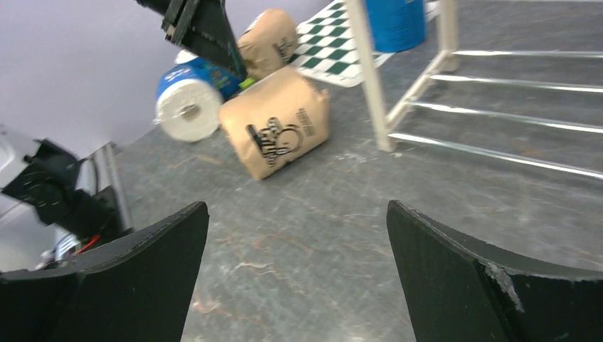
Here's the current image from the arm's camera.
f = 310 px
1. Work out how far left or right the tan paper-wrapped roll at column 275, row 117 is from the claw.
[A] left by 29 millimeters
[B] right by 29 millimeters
[A] left by 29 millimeters
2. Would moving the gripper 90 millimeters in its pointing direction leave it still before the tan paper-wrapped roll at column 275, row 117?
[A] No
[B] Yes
[B] Yes
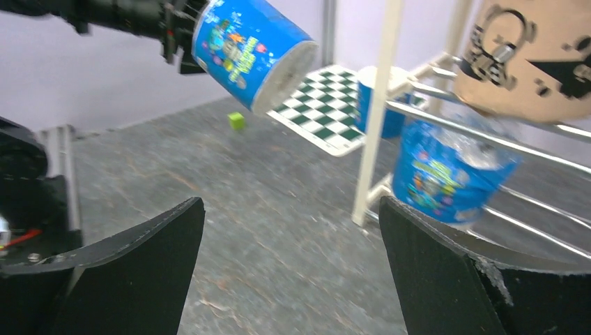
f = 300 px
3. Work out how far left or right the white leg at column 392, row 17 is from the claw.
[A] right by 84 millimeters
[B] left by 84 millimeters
[A] right by 84 millimeters
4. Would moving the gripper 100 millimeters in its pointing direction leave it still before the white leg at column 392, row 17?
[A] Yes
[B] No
[A] Yes
